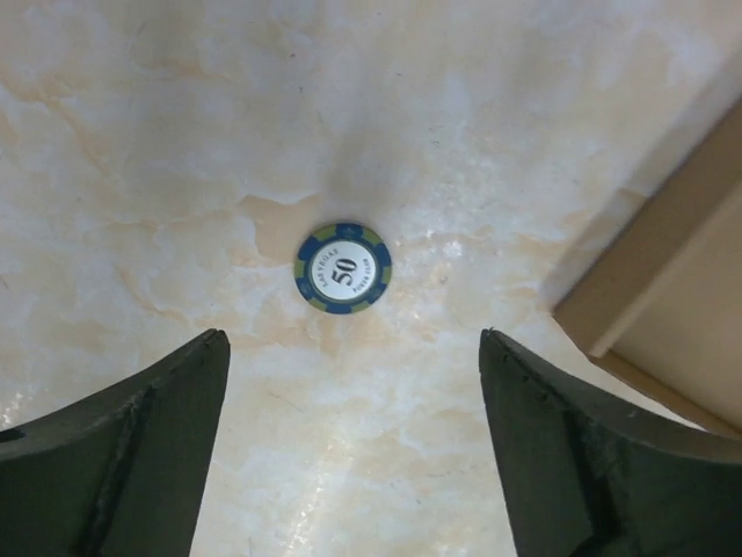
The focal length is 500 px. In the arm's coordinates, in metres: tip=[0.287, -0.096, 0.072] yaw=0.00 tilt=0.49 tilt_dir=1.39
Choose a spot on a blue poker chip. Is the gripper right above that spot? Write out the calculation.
Blue poker chip: at (344, 268)
Where the gripper would land: (338, 270)
Gap right in the image: about 0.002 m
Gap up in the image: about 0.001 m
Image right, in the arm's axes = (cos(yaw), sin(yaw)) = (cos(0.00), sin(0.00)) = (1.000, 0.000)
Image up, in the arm's axes = (-sin(yaw), cos(yaw)) = (0.000, 1.000)
Move = gap right * image right + gap up * image up = 0.002 * (1.000, 0.000) + 0.001 * (0.000, 1.000) = (0.002, 0.001) m
Target = tip + move = (0.287, -0.096) + (0.002, 0.001) = (0.289, -0.095) m
Distance to move = sqrt(0.002^2 + 0.001^2) = 0.002 m
Lined up (within 0.02 m)? 0.002 < 0.02, so yes
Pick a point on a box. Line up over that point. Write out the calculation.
Box: at (734, 302)
Where the gripper would land: (338, 270)
Gap right in the image: about 0.186 m
Gap up in the image: about -0.024 m
Image right, in the arm's axes = (cos(yaw), sin(yaw)) = (cos(0.00), sin(0.00)) = (1.000, 0.000)
Image up, in the arm's axes = (-sin(yaw), cos(yaw)) = (0.000, 1.000)
Move = gap right * image right + gap up * image up = 0.186 * (1.000, 0.000) + (-0.024) * (0.000, 1.000) = (0.186, -0.024) m
Target = tip + move = (0.287, -0.096) + (0.186, -0.024) = (0.473, -0.120) m
Distance to move = sqrt(0.186^2 + (-0.024)^2) = 0.188 m
Lined up already (within 0.02 m)? 0.188 >= 0.02, so no
